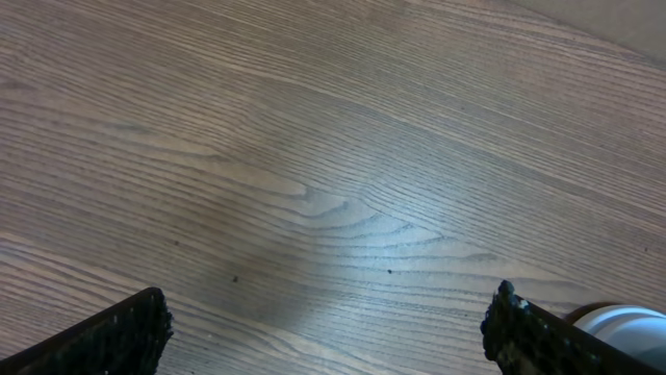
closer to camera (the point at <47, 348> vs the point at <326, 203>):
The point at <47, 348>
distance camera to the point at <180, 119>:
30 cm
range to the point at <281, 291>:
29 cm
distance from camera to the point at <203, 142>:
30 cm
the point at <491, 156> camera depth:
33 cm
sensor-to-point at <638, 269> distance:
33 cm
